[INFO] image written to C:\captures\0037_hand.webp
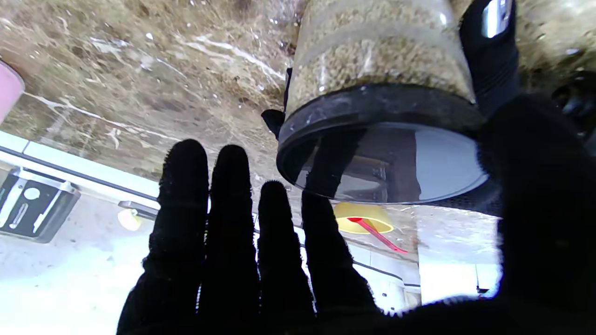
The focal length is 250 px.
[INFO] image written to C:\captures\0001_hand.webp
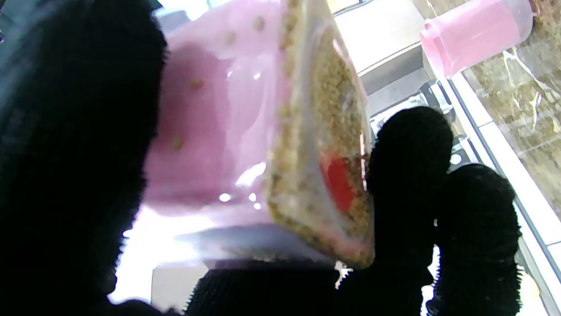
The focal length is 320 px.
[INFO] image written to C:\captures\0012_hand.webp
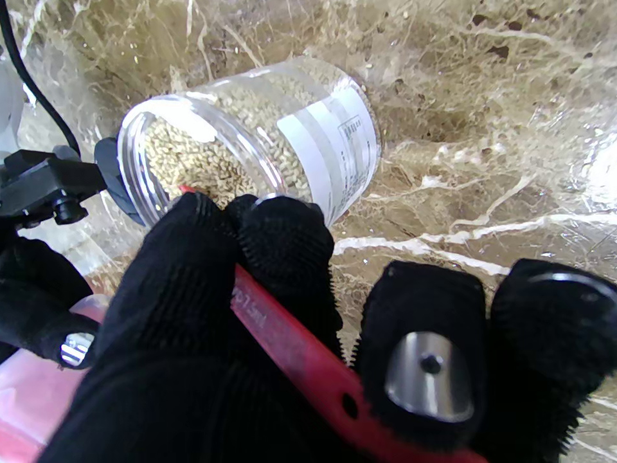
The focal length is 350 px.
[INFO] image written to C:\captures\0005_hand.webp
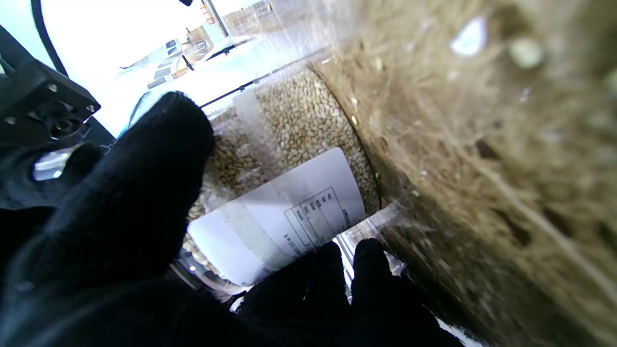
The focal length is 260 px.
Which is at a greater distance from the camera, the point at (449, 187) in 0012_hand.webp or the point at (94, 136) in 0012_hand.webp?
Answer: the point at (94, 136) in 0012_hand.webp
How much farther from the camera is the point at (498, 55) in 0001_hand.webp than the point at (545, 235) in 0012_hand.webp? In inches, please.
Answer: 9.7 inches
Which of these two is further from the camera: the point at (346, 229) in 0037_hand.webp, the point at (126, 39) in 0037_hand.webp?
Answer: the point at (346, 229) in 0037_hand.webp
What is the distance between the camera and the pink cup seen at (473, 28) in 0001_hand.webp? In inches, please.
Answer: roughly 12.8 inches
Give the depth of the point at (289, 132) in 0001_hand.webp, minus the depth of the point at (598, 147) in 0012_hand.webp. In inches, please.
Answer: -2.7 inches
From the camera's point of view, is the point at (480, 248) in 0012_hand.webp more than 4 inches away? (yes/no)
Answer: yes
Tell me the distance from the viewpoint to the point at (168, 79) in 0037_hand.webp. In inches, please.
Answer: roughly 8.4 inches
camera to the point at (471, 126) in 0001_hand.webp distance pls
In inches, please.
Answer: roughly 26.5 inches
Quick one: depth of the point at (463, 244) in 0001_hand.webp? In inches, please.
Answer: roughly 3.7 inches
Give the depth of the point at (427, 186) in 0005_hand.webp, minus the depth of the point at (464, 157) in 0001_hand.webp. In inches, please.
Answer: -23.0 inches
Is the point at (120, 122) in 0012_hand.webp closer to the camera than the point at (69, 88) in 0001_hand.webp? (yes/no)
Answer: no
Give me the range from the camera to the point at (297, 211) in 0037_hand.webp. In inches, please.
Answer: roughly 19.6 inches
